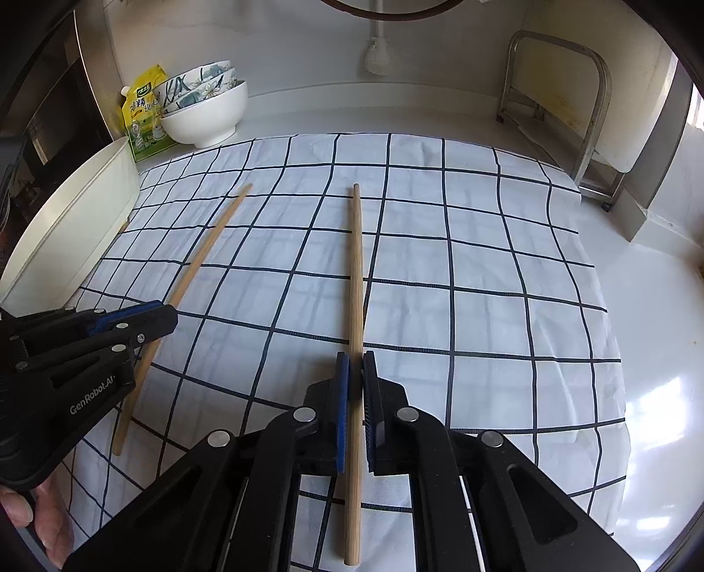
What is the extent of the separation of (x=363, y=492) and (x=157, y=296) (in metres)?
0.181

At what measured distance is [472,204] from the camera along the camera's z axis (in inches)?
7.43

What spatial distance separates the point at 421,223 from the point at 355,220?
0.150 ft

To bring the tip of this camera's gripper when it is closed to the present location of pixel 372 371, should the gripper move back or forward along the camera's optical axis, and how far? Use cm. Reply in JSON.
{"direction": "back", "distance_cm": 2.6}

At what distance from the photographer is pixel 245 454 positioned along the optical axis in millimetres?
64

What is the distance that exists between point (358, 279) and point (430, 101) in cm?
35.3

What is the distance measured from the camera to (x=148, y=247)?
0.192 m

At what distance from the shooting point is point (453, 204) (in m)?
0.189

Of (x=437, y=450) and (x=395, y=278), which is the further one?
(x=395, y=278)

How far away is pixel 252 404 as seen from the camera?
0.394 feet

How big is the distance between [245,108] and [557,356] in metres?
0.440

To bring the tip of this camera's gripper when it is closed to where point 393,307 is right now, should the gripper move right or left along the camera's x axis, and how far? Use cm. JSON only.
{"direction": "right", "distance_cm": 2.0}

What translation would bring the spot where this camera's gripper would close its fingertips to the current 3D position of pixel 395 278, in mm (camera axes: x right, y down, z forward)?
(23, -49, 26)

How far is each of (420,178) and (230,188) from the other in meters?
0.172

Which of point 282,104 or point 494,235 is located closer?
point 494,235

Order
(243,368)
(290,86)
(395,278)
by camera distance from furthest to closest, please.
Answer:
(290,86)
(395,278)
(243,368)

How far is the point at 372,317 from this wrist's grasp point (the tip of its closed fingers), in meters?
0.032

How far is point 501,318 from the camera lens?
0.135 m

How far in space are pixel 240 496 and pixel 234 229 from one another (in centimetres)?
18.2

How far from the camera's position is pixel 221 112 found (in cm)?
25.5

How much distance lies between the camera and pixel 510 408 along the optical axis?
0.356 feet

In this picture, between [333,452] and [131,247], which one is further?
[131,247]

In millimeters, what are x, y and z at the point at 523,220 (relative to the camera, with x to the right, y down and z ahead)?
(135, -64, 178)

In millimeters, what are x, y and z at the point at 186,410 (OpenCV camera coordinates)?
(-90, 59, 117)

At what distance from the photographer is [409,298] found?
0.147 m

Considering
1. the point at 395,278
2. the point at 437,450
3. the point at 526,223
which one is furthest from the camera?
the point at 526,223

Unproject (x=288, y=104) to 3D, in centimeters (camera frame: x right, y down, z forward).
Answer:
(-10.3, -30.9, 33.8)
